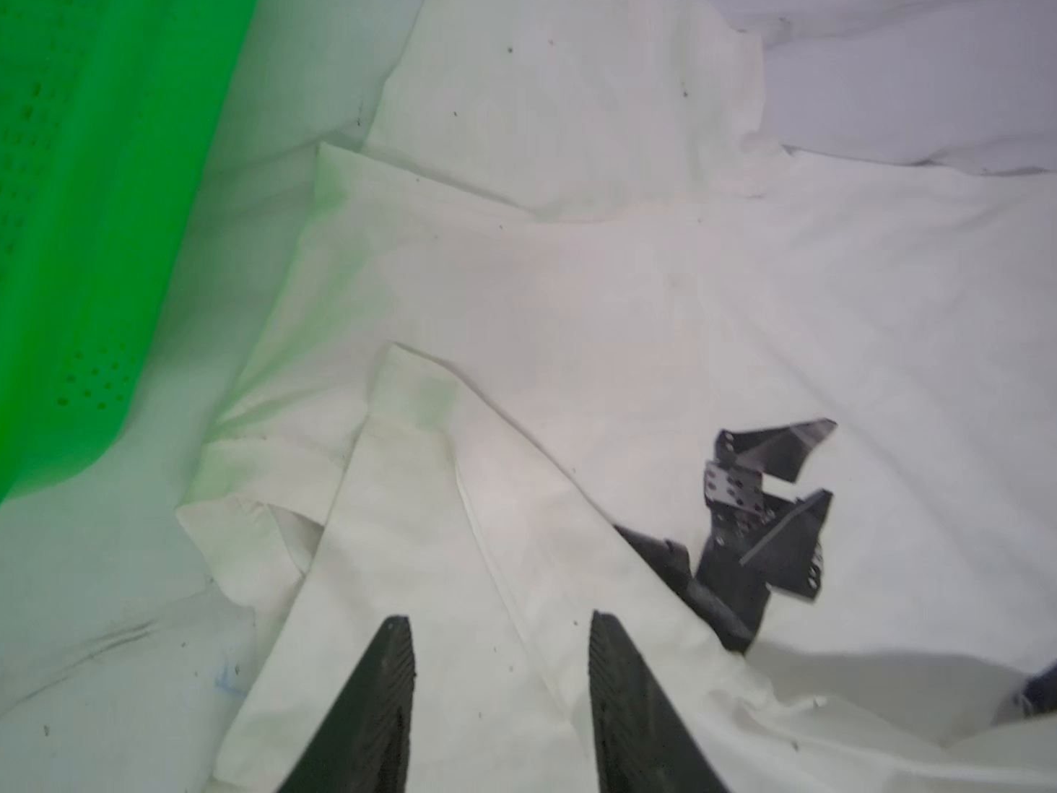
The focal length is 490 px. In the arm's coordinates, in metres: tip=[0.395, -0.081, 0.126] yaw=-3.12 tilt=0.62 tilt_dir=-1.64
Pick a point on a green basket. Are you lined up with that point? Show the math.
Green basket: pixel (1, 68)
Where the gripper would land, going straight down: (465, 531)
Offset right in the image ≈ -0.218 m
Offset up in the image ≈ 0.197 m
Image right, in the arm's axes = (cos(yaw), sin(yaw)) = (cos(-3.12), sin(-3.12)) = (-1.000, -0.022)
Image up, in the arm's axes = (-sin(yaw), cos(yaw)) = (0.022, -1.000)
Move = offset right × image right + offset up × image up = -0.218 × (-1.000, -0.022) + 0.197 × (0.022, -1.000) = (0.222, -0.192) m
Goal = tip + move = (0.395, -0.081) + (0.222, -0.192) = (0.617, -0.273) m
Length of the move = √(0.222² + (-0.192)²) = 0.294 m
Lined up (within 0.02 m)? 0.294 ≥ 0.02, so no
